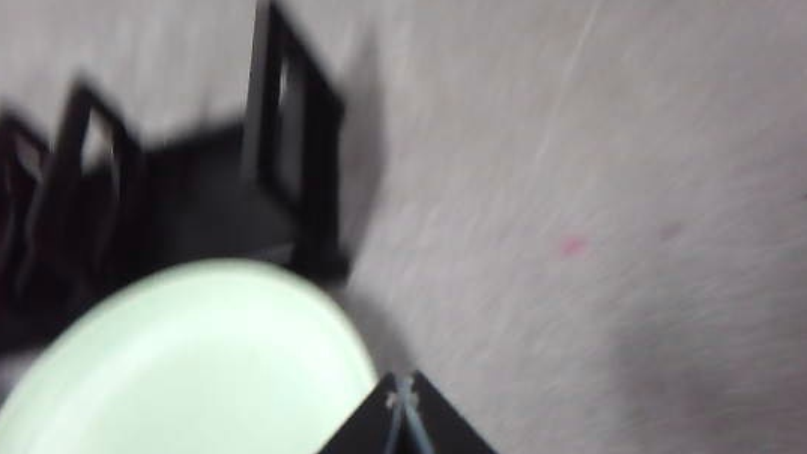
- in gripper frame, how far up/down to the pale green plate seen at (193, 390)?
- 3.9 inches down.
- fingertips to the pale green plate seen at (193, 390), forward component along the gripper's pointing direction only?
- 6.2 inches.
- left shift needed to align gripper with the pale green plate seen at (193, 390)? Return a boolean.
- True
